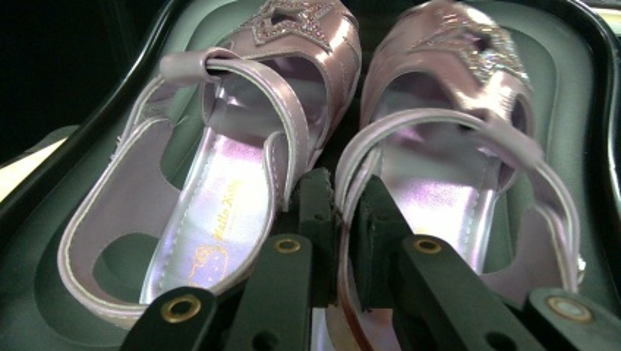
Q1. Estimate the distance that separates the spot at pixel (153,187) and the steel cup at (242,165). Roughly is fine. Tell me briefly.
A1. The camera can't see the steel cup from here.

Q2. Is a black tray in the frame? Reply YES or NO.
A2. YES

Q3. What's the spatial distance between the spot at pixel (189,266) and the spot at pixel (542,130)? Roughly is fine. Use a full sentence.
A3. A string stretched from the spot at pixel (189,266) to the spot at pixel (542,130) would measure 18 cm.

